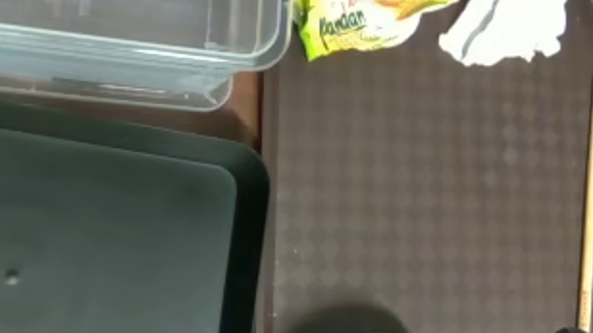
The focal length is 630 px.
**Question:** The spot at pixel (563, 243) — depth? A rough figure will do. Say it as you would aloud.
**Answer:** forty-seven centimetres

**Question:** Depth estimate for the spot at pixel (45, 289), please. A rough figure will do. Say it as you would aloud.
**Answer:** thirty-five centimetres

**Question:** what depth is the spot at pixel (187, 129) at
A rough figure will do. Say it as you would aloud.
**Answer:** thirty-nine centimetres

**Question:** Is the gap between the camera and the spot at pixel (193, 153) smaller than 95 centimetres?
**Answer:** yes

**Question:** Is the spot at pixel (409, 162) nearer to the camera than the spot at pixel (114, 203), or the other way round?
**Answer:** the spot at pixel (114, 203)

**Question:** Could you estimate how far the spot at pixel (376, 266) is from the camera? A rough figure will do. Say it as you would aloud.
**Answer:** forty-two centimetres

